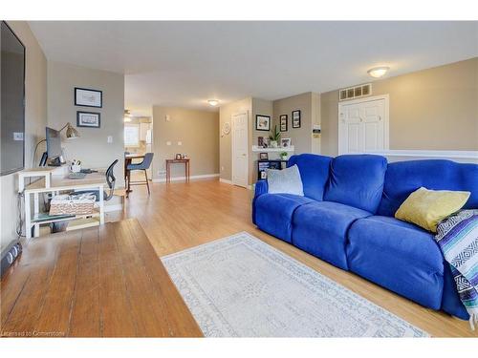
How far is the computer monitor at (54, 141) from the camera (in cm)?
238.5
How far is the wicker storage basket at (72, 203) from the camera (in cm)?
195.8
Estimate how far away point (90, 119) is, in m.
3.617
